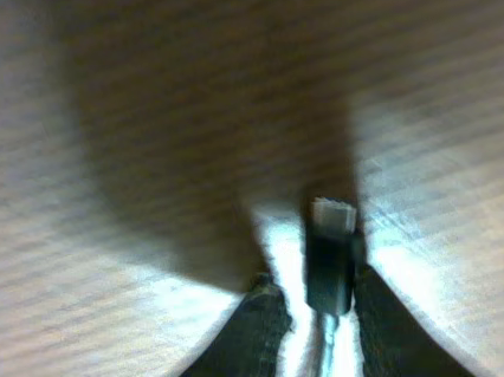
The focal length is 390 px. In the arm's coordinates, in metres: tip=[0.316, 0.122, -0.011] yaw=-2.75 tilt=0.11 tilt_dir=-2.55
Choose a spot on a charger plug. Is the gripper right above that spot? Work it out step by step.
Charger plug: at (331, 245)
Going straight down, the gripper lands at: (302, 303)
Error right in the image ≈ 0.006 m
Error up in the image ≈ 0.020 m
Image right, in the arm's axes = (cos(yaw), sin(yaw)) = (cos(-2.75), sin(-2.75)) = (-0.924, -0.382)
Image up, in the arm's axes = (-sin(yaw), cos(yaw)) = (0.382, -0.924)
Move = error right · image right + error up · image up = 0.006 · (-0.924, -0.382) + 0.020 · (0.382, -0.924) = (0.002, -0.021) m
New position = tip + move = (0.316, 0.122) + (0.002, -0.021) = (0.318, 0.101) m
Distance to move = √(0.002² + (-0.021)²) = 0.021 m
Lined up (within 0.02 m)? 0.021 ≥ 0.02, so no
